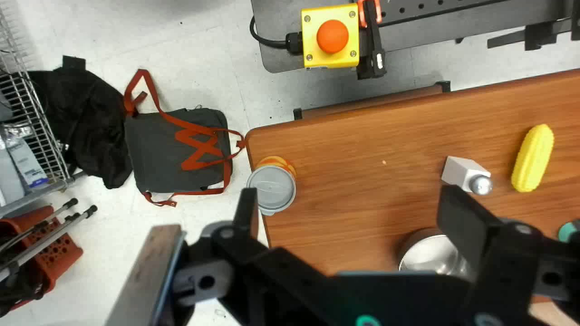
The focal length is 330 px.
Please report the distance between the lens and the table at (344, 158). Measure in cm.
Somewhere near 48.7 centimetres.

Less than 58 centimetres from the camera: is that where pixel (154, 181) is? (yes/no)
No

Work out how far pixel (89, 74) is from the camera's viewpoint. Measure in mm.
Estimated at 1237 millimetres.

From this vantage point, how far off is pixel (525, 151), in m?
Roughly 0.452 metres from the viewpoint.

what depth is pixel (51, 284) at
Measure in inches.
I'd say 49.9 inches.

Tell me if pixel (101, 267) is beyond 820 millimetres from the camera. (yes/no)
Yes

